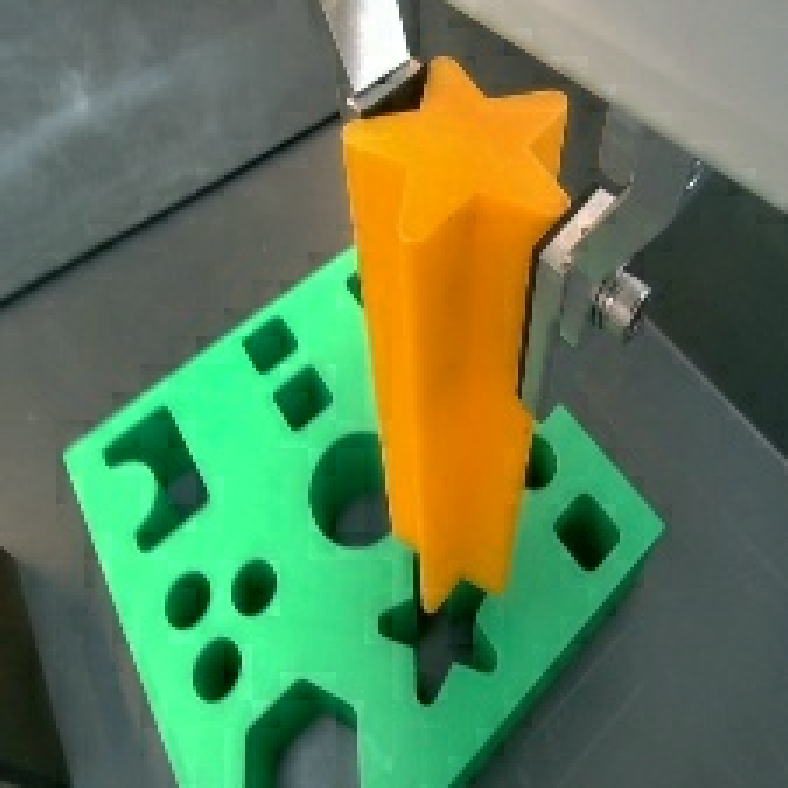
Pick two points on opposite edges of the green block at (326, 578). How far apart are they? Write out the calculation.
Real span ≈ 23.7 cm
Opposite edges: (144, 396), (491, 743)
Span in the image = √((491 - 144)² + (743 - 396)²) = 491 px
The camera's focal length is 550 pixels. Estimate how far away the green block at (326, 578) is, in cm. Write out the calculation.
Distance from the camera = focal length · real span / span in the image = 550 · 23.7 / 491 = 26.5 cm
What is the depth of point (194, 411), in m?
0.309
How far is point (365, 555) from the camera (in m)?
0.270
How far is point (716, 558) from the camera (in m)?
0.319
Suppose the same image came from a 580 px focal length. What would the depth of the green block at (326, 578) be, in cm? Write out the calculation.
Distance from the camera = focal length · real span / span in the image = 580 · 23.7 / 491 = 28.0 cm
